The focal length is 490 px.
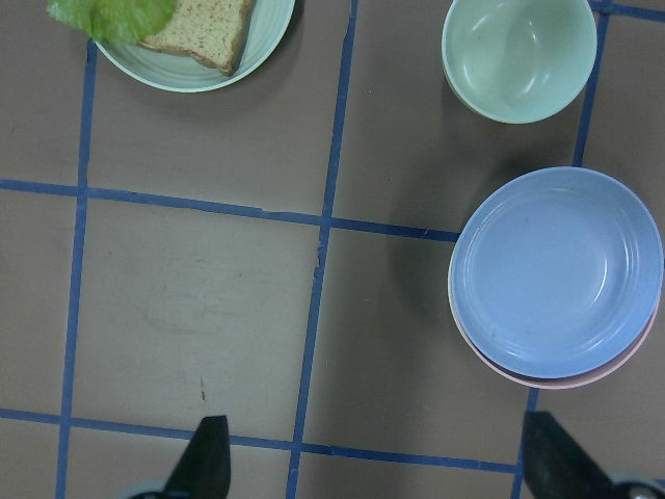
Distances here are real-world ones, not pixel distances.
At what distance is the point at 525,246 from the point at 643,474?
303 mm

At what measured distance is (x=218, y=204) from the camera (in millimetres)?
484

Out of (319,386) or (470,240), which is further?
(319,386)

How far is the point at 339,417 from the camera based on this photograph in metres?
0.521

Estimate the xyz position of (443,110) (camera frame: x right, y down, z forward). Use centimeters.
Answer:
(9.9, -13.5, 47.3)

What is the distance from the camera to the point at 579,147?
0.481 metres

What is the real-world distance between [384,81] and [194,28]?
181mm

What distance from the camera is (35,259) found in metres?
0.489

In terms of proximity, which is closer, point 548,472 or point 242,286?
point 548,472

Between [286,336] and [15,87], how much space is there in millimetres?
357

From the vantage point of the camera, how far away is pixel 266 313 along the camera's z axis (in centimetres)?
50.2

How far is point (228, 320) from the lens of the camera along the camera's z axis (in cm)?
50.2

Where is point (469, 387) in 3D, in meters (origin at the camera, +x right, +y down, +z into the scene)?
(0.137, 0.148, 0.519)

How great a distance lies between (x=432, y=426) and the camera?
52.5 cm

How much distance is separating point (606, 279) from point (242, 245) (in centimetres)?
36.7

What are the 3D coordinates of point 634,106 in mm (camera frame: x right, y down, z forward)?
(288, -140, 475)

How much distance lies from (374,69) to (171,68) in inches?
7.55

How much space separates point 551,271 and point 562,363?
0.091 m

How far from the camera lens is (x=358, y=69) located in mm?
466

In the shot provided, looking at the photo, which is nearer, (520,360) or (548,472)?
(548,472)

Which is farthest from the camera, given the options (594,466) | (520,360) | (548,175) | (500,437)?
(500,437)

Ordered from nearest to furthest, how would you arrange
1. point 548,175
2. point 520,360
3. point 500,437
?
point 548,175 → point 520,360 → point 500,437

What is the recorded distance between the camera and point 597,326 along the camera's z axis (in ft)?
1.568
